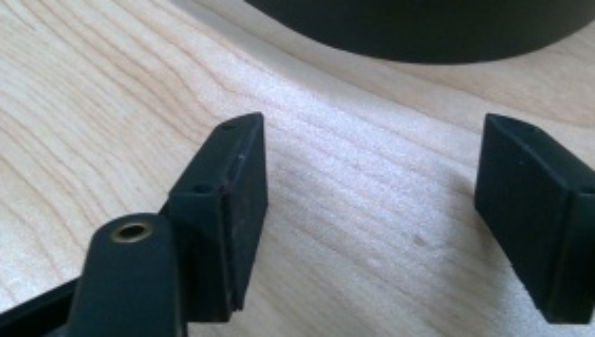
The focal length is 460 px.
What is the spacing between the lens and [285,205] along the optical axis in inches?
4.35

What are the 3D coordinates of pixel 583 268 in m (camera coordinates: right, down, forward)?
(0.043, 0.015, 0.067)

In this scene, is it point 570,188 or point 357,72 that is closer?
point 570,188

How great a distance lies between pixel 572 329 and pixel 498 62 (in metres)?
0.07

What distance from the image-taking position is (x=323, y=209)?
10.9 cm

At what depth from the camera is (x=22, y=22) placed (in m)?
0.14

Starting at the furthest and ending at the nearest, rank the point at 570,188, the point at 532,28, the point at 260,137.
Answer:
the point at 532,28, the point at 260,137, the point at 570,188

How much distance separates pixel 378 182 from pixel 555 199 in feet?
0.16

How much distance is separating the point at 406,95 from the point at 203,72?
0.06 metres

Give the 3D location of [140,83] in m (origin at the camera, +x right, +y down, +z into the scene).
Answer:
(-0.043, -0.024, 0.129)

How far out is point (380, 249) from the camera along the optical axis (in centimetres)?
10.4

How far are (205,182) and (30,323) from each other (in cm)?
2.9

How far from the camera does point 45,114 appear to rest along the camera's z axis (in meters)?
0.13

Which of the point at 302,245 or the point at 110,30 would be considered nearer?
the point at 302,245

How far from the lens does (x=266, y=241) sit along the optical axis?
107 mm

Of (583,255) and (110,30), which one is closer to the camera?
(583,255)

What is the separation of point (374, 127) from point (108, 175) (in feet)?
0.22

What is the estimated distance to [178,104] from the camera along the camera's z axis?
0.12 metres

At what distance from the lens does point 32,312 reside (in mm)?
65

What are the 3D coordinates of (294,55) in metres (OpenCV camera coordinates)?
(-0.001, -0.032, 0.129)

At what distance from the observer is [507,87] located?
12.0 cm

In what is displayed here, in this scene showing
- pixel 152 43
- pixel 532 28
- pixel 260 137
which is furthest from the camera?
pixel 152 43

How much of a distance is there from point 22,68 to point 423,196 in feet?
0.38
